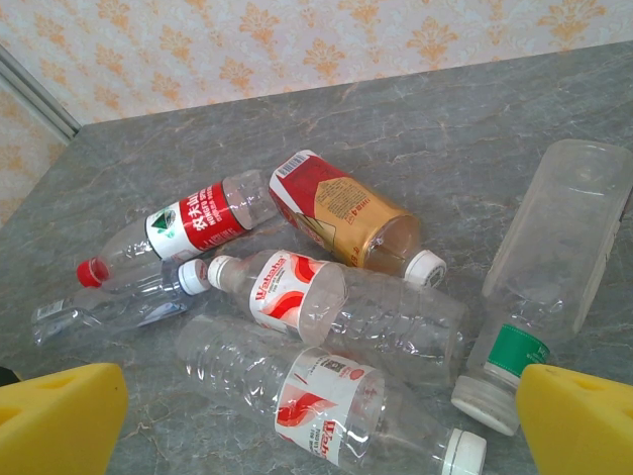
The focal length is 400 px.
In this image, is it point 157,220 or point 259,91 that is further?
point 259,91

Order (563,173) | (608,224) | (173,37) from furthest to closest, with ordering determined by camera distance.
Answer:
(173,37) > (563,173) > (608,224)

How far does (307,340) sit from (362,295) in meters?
0.05

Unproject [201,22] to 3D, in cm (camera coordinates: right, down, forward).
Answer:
(-15.7, -29.3, 53.4)

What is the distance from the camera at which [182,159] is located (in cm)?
57.0

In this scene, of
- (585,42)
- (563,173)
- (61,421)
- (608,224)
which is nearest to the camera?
(61,421)

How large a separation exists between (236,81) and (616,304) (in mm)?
545

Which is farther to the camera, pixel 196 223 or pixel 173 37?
pixel 173 37

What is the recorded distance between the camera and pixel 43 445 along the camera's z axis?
0.07 meters

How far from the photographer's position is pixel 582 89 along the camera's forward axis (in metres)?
0.40

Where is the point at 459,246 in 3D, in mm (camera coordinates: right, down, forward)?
(124, 7, 340)

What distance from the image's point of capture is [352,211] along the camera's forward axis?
31.8 cm

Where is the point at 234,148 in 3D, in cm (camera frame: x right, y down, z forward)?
(-11.2, -12.3, 54.2)

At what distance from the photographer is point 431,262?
28.9cm

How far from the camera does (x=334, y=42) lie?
0.51m

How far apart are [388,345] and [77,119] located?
80.6cm

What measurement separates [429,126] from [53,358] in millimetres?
484

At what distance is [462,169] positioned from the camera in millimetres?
387

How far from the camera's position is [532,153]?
37.0cm

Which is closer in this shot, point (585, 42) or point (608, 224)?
point (608, 224)

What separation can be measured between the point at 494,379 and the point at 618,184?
0.505ft

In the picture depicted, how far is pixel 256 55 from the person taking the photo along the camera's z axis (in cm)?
55.1

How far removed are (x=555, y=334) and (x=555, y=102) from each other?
27.1 centimetres
